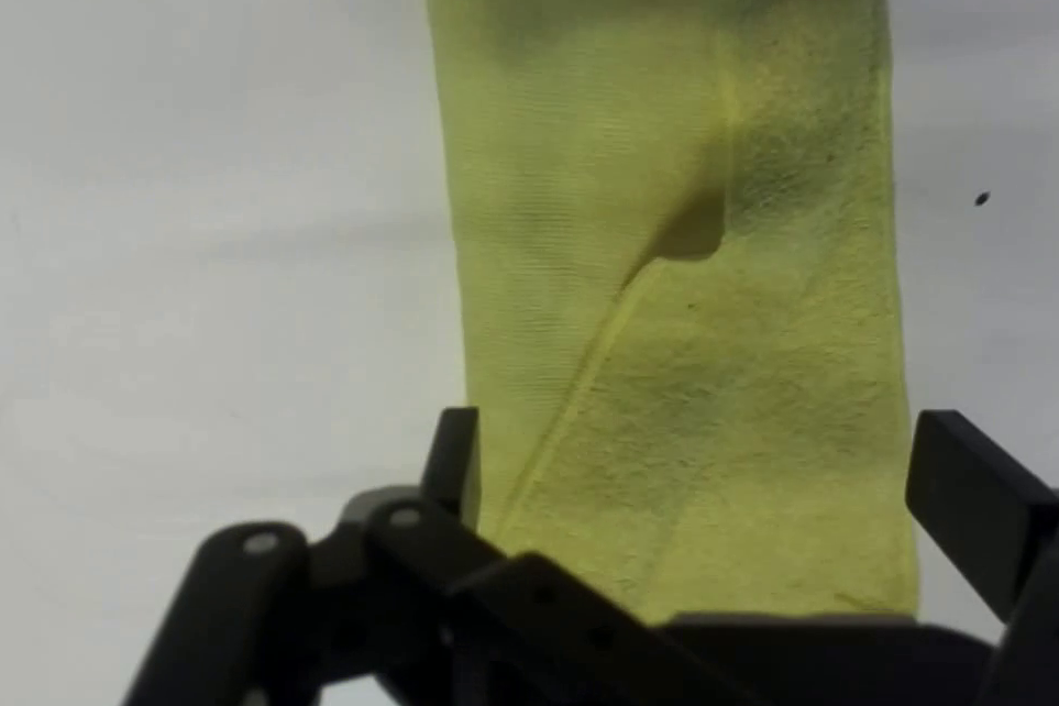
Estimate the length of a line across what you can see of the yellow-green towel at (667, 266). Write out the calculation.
Actual size ≈ 14.3 cm
Edge pixels: (461, 278), (893, 255)
Size in the image = √((893 − 461)² + (278 − 255)²) = 433 px
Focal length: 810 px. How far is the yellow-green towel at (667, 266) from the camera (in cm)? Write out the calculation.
Distance = focal length × actual size ÷ size in the image = 810 × 14.3 ÷ 433 = 26.8 cm
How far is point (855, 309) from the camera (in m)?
0.267
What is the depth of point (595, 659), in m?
0.081
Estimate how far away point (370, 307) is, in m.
0.284
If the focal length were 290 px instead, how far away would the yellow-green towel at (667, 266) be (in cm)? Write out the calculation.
Distance = focal length × actual size ÷ size in the image = 290 × 14.3 ÷ 433 = 9.6 cm
